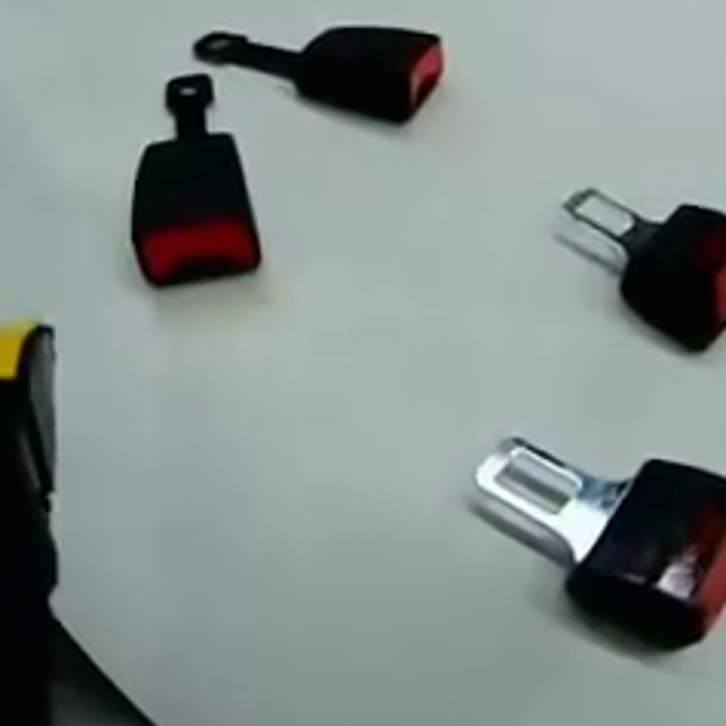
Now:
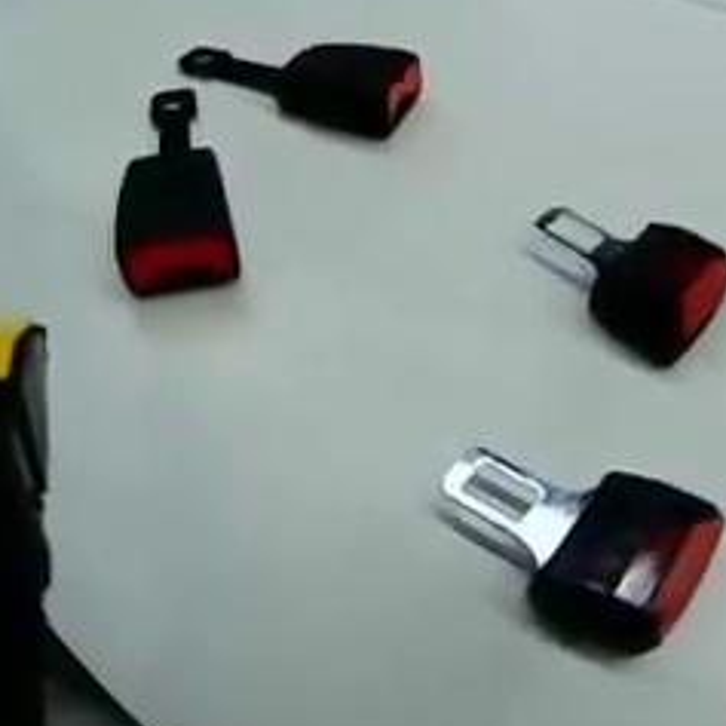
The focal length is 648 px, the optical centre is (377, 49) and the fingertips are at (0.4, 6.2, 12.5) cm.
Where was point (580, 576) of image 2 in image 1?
[620, 569]
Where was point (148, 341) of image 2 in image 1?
[166, 330]
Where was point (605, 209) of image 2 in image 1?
[634, 191]
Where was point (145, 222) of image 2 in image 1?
[162, 209]
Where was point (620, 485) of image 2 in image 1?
[659, 473]
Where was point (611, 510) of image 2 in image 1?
[650, 499]
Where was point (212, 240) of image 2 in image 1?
[232, 227]
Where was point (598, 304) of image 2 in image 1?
[630, 288]
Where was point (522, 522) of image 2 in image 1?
[559, 514]
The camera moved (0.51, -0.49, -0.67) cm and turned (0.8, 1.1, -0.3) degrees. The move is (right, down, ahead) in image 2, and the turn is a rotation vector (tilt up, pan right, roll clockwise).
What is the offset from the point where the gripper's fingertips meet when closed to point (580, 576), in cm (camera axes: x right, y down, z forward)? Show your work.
Same point in image 1: (620, 569)
Lens distortion: too large to triangulate
Depth ≈ 12.1 cm
Right of the camera ≈ 5.3 cm
Down from the camera ≈ 13.8 cm
Offset = (right, down, depth) − fingertips = (5.3, 13.8, 12.1) − (0.4, 6.2, 12.5) = (4.9, 7.6, -0.4) cm
If I closed now, would that point be between the fingertips? no
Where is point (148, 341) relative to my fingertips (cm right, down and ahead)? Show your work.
Same point in image 1: (166, 330)
Lens distortion: too large to triangulate
Depth ≈ 21.9 cm
Right of the camera ≈ -8.7 cm
Down from the camera ≈ 11.2 cm
Offset = (right, down, depth) − fingertips = (-8.7, 11.2, 21.9) − (0.4, 6.2, 12.5) = (-9.1, 5.0, 9.4) cm
If I closed now, would that point be between the fingertips? no
